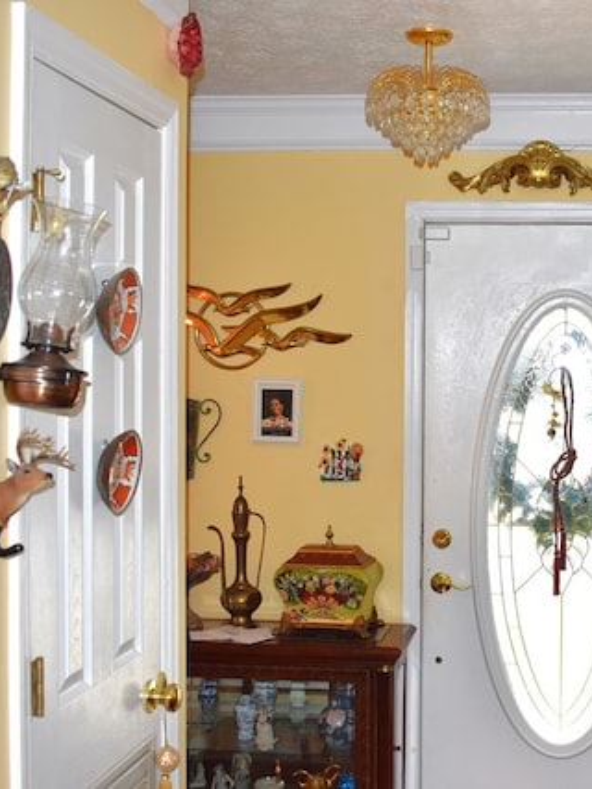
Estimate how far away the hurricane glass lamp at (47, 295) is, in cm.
192.3
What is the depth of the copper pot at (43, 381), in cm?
191.0
